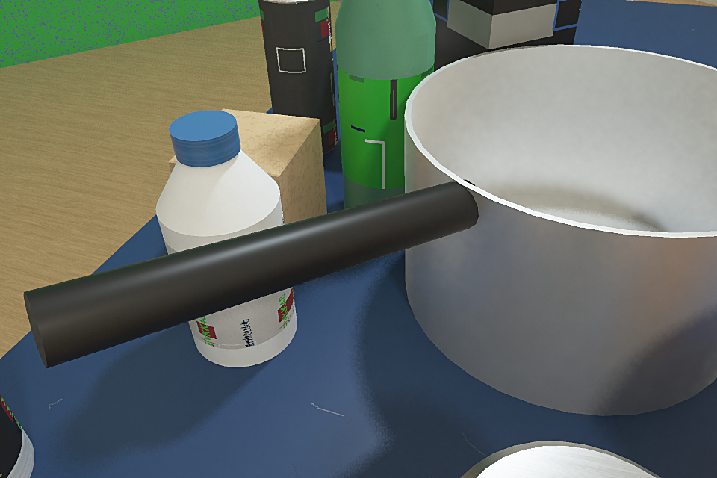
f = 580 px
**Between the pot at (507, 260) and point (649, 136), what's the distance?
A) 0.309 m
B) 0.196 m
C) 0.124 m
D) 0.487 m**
B) 0.196 m

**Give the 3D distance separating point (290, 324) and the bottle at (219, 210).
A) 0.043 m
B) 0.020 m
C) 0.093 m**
C) 0.093 m

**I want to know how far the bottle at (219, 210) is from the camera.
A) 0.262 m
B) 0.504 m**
A) 0.262 m

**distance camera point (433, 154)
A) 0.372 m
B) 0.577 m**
A) 0.372 m

